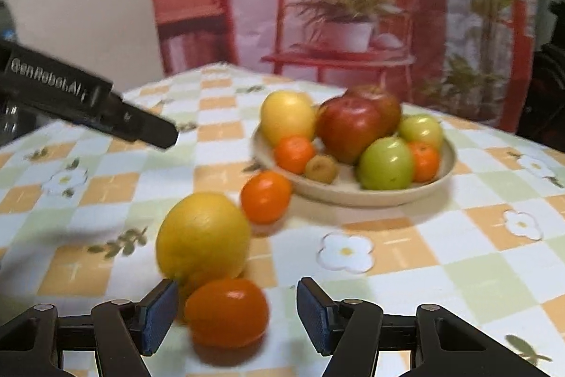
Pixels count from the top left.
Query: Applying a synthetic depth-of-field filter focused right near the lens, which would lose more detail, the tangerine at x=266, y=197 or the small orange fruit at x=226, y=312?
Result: The tangerine
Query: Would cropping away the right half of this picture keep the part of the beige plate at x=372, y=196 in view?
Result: No
